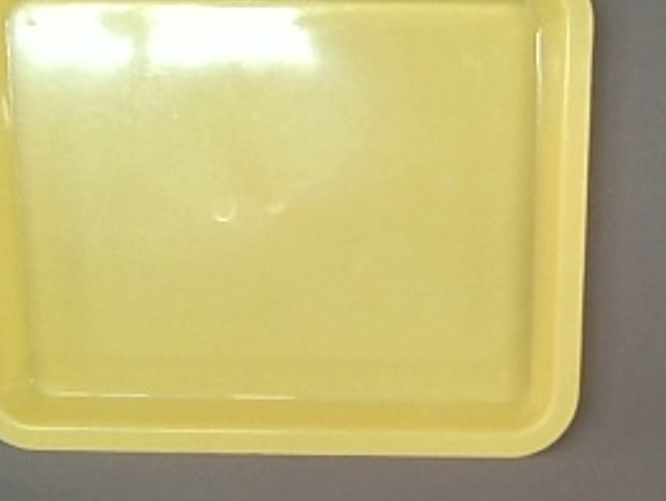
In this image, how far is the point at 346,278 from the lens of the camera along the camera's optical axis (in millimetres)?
554

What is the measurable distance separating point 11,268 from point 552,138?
30.5 cm

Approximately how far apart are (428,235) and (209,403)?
15.7cm

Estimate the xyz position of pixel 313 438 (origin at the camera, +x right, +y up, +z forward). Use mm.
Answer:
(-10, -103, 536)

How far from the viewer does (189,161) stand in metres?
0.561

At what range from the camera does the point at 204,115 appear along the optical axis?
559 millimetres

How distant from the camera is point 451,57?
53.8cm

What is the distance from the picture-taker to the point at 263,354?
0.564 metres

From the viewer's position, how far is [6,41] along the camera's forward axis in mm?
569

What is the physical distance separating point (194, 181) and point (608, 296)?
0.237 meters

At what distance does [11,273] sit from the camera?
1.879ft

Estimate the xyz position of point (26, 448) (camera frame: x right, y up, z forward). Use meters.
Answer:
(-0.176, -0.116, 0.588)

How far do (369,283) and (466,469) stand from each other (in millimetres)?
120

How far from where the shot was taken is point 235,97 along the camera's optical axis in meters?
0.555

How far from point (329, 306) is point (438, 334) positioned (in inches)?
2.49

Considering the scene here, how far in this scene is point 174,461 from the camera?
0.576 m

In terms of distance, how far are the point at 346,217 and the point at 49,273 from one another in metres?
0.171

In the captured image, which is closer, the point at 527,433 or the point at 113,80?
the point at 527,433

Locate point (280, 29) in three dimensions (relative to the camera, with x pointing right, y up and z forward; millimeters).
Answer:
(-26, 116, 549)

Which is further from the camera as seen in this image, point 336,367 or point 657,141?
point 336,367
